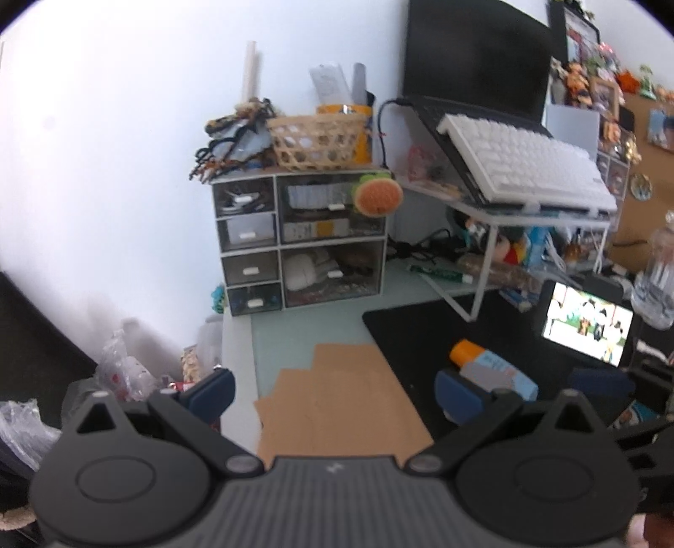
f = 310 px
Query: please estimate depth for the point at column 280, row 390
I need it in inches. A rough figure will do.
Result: Its depth is about 12 inches.
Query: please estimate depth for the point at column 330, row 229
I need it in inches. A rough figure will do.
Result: Its depth is about 16 inches.
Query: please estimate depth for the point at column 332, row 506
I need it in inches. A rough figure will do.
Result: Its depth is about 2 inches.
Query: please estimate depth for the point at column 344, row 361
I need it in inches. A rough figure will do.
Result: Its depth is about 14 inches.
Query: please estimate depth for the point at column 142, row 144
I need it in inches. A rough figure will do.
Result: Its depth is about 15 inches.
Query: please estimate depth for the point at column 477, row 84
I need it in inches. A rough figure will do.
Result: Its depth is about 16 inches.
